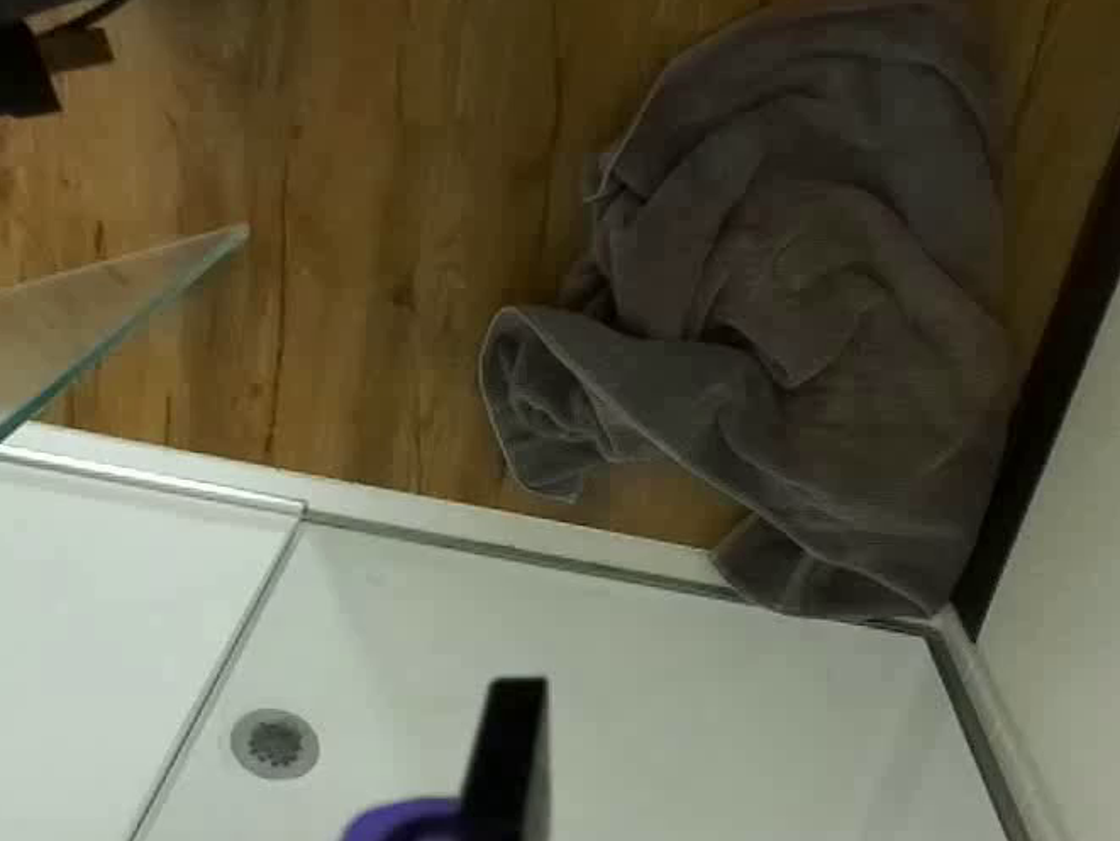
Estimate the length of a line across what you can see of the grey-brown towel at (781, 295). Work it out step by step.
Physical size ≈ 52.4 cm
Edge pixels: (500, 311), (1001, 284)
Apparent size = √((1001 − 500)² + (311 − 284)²) = 502 px
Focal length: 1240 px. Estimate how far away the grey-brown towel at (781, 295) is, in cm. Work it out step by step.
Depth = focal length × physical size / apparent size = 1240 × 52.4 / 502 = 129.4 cm
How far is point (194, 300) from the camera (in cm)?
131.1
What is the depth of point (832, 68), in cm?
122.1
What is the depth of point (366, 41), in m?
1.192
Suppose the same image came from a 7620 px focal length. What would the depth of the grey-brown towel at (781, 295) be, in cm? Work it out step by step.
Depth = focal length × physical size / apparent size = 7620 × 52.4 / 502 = 795.4 cm
